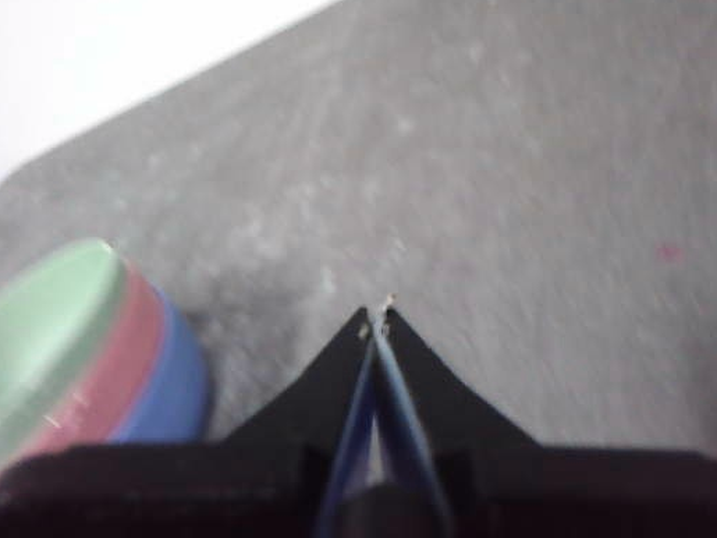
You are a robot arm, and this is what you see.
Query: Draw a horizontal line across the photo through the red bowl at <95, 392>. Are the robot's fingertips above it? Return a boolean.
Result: True.
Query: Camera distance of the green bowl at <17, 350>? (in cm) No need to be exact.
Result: 40cm.
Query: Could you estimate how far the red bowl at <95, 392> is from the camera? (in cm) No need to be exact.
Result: 29cm.
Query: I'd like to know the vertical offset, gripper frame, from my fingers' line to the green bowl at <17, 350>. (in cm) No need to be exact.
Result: Down by 16cm.
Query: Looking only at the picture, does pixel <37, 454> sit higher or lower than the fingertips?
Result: Lower.
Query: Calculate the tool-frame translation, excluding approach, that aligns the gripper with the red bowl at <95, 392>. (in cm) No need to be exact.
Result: Left by 13cm, then down by 12cm.
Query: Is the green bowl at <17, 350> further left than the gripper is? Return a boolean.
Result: True
